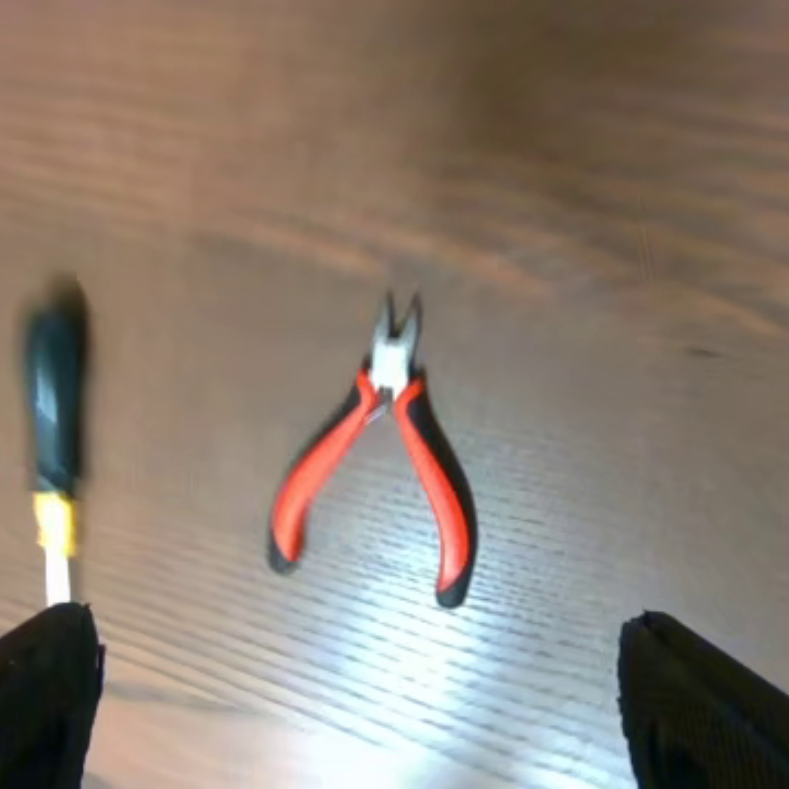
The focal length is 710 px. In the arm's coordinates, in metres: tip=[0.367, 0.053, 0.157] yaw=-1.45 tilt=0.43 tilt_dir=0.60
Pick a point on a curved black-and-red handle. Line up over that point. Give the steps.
Curved black-and-red handle: at (428, 446)
Spot straight below the gripper: (456, 454)
Offset right in the picture ≈ -0.009 m
Offset up in the picture ≈ 0.003 m
Picture right, in the arm's axes = (cos(yaw), sin(yaw)) = (cos(-1.45), sin(-1.45)) = (0.121, -0.993)
Picture up, in the arm's axes = (-sin(yaw), cos(yaw)) = (0.993, 0.121)
Move = offset right * picture right + offset up * picture up = -0.009 * (0.121, -0.993) + 0.003 * (0.993, 0.121) = (0.002, 0.009) m
Target = tip + move = (0.367, 0.053) + (0.002, 0.009) = (0.369, 0.062) m
Distance to move = sqrt(0.002^2 + 0.009^2) = 0.009 m
Lined up before moving (within 0.02 m)? 0.009 < 0.02, so yes
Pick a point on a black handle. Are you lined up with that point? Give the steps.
Black handle: at (58, 336)
Spot straight below the gripper: (456, 454)
Offset right in the picture ≈ -0.150 m
Offset up in the picture ≈ 0.041 m
Picture right, in the arm's axes = (cos(yaw), sin(yaw)) = (cos(-1.45), sin(-1.45)) = (0.121, -0.993)
Picture up, in the arm's axes = (-sin(yaw), cos(yaw)) = (0.993, 0.121)
Move = offset right * picture right + offset up * picture up = -0.150 * (0.121, -0.993) + 0.041 * (0.993, 0.121) = (0.023, 0.154) m
Target = tip + move = (0.367, 0.053) + (0.023, 0.154) = (0.390, 0.207) m
Distance to move = sqrt(0.023^2 + 0.154^2) = 0.156 m
Lined up (within 0.02 m)? 0.156 >= 0.02, so no
